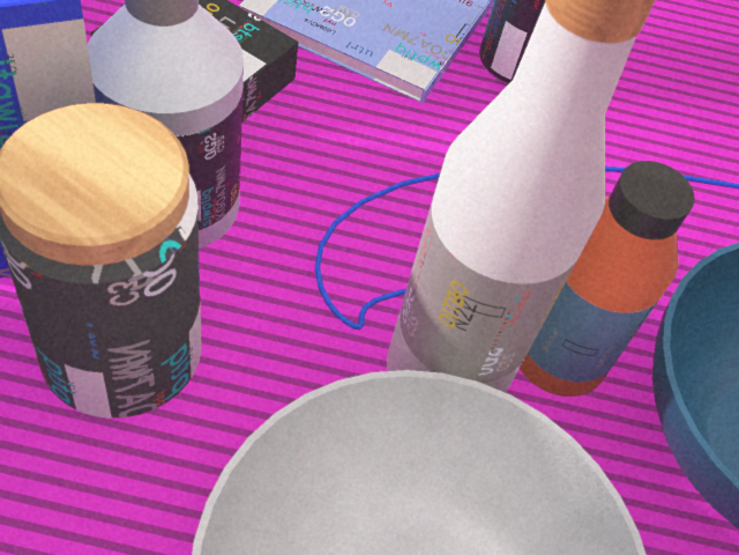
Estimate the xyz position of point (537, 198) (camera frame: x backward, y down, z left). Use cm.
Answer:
(-30.4, -2.6, -5.6)

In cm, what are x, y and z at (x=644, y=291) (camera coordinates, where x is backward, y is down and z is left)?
(-37.3, 0.6, -11.2)

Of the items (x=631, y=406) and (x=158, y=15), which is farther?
(x=631, y=406)

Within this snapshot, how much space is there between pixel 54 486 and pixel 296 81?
0.900ft

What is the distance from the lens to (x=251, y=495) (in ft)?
1.192

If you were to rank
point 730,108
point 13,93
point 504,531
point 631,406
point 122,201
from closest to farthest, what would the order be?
point 122,201
point 13,93
point 504,531
point 631,406
point 730,108

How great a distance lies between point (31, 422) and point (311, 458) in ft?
0.408

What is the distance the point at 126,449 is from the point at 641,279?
229 mm

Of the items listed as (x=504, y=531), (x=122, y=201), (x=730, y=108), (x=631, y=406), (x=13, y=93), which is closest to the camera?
(x=122, y=201)

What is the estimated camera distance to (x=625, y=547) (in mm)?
360

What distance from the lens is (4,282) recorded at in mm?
438

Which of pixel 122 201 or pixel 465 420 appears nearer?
pixel 122 201

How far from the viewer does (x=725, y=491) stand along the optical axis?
1.185ft

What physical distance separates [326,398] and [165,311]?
0.076 meters

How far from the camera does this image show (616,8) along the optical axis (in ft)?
0.829

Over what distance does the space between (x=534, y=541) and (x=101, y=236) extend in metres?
0.218

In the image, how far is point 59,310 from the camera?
0.332 meters

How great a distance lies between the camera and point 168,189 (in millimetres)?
320

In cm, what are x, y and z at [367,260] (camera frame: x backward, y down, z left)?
(-47.5, -0.9, 0.1)

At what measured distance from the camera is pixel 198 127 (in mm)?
395

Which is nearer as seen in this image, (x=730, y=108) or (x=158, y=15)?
(x=158, y=15)

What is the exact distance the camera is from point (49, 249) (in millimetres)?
307

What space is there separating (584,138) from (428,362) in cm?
13.4
